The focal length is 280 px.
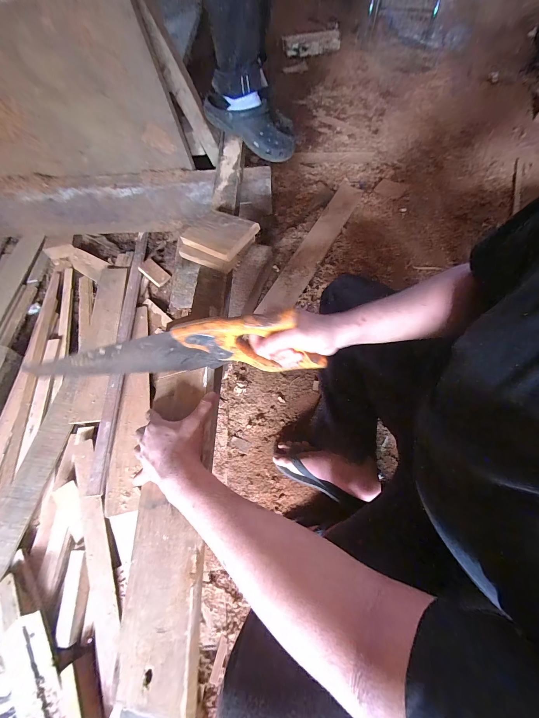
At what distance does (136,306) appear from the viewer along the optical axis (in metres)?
0.948

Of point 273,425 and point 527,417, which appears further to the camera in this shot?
point 273,425

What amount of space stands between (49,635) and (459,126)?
86.25 inches

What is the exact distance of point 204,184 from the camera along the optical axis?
82.8 centimetres

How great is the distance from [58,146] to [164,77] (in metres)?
0.374

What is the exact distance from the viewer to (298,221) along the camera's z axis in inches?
41.91

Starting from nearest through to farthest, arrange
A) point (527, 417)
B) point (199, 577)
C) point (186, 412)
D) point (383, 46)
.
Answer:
point (527, 417), point (199, 577), point (186, 412), point (383, 46)

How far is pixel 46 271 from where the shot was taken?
1066 millimetres

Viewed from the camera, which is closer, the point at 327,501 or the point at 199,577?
the point at 199,577

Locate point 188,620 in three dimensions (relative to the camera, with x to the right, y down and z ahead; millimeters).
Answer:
(-92, 296, 314)

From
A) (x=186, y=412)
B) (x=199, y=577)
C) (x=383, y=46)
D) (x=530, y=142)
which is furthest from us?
(x=383, y=46)

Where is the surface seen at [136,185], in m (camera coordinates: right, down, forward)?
(-0.402, -0.525, 0.837)

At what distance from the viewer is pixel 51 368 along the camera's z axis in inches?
19.31

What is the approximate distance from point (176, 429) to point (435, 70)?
2040mm

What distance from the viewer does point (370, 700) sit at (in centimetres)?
18.5

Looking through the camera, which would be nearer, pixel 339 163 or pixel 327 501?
pixel 327 501

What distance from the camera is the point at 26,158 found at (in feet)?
2.791

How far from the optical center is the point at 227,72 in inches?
30.99

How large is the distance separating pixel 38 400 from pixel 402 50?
2.632 meters

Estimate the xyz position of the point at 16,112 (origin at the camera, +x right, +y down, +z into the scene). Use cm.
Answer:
(-66.8, -65.2, 73.2)

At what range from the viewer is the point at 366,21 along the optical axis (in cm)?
171.1

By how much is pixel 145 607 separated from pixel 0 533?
0.572 m

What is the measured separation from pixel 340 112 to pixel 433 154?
53.2cm
